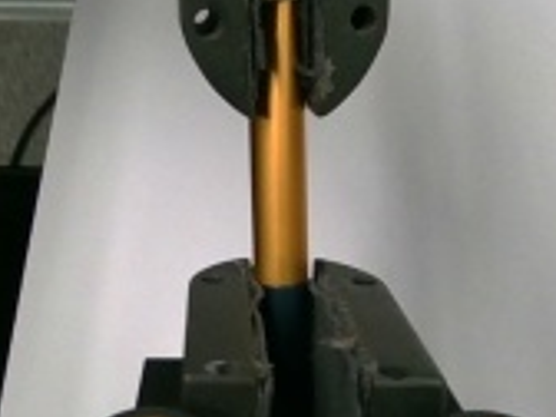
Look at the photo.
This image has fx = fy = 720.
1. How far away does the point at (18, 91) sit from the point where this was shot?
1: 57.7 cm
2: 108.8 cm
2
2. Estimate the camera's range to the point at (514, 253).
1: 39.4 cm
2: 23.7 cm
2
3. how far away is the point at (335, 306) from the camera in this shot
1: 8.9 cm
2: 15.4 cm
3: 26.7 cm
4: 5.2 cm
1
